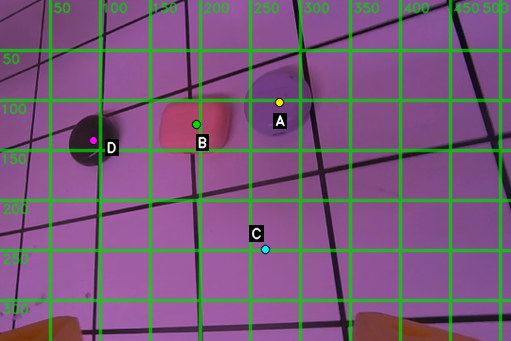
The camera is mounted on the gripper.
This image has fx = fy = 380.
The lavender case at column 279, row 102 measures 4.8 cm across.
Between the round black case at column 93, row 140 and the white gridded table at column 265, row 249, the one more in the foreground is the white gridded table.
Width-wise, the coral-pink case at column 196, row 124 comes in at 6.0 cm.
